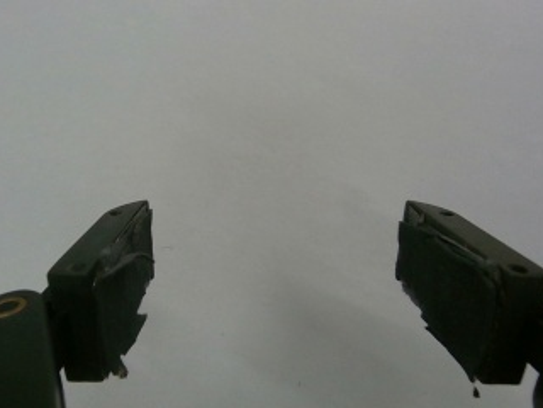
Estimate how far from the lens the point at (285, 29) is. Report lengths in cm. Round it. The point at (285, 29) sits about 21 cm away.
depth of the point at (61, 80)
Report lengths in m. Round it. 0.19 m, roughly.
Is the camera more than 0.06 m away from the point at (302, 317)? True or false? true
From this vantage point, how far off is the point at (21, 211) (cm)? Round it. Looks like 15 cm.
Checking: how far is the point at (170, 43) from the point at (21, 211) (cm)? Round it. I'd say 12 cm.
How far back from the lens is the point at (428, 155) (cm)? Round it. Close to 18 cm.
